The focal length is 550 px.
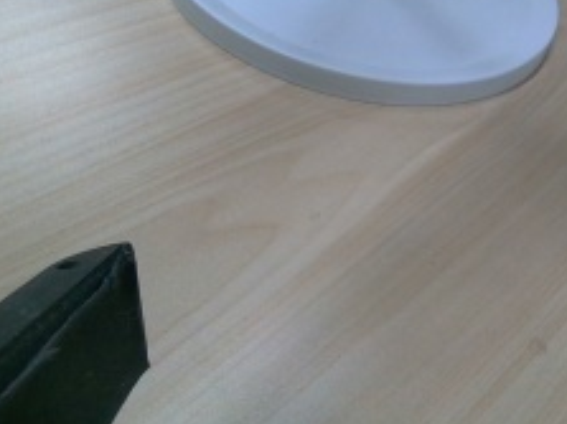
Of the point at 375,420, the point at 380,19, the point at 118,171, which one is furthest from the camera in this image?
the point at 380,19

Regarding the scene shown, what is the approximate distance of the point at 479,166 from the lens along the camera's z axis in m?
0.217

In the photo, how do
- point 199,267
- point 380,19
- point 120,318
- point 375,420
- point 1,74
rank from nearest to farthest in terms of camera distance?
point 120,318 < point 375,420 < point 199,267 < point 1,74 < point 380,19

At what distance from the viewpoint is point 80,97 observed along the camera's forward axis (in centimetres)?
21.8

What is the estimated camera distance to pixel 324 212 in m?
0.194

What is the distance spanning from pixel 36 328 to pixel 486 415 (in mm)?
129

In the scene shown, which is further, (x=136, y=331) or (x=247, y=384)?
(x=247, y=384)

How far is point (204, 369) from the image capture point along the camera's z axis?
155 mm

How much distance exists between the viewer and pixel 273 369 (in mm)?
157

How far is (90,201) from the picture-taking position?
188mm

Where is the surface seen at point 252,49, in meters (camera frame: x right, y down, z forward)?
(-0.012, -0.068, 0.234)

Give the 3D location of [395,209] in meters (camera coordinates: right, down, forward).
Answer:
(0.041, -0.001, 0.198)

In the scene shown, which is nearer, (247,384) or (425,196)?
(247,384)

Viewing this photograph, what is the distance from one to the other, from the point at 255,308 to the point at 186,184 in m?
0.053

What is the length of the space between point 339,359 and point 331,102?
0.113m

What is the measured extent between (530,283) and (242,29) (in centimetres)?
15.3

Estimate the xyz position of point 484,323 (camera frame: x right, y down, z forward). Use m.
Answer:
(0.065, 0.036, 0.171)

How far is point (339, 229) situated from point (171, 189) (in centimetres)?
5.9

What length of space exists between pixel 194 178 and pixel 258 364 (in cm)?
7.2

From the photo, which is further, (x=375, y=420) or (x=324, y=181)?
(x=324, y=181)

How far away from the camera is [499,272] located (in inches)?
7.25

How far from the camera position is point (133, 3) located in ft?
0.846

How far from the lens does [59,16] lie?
0.809ft
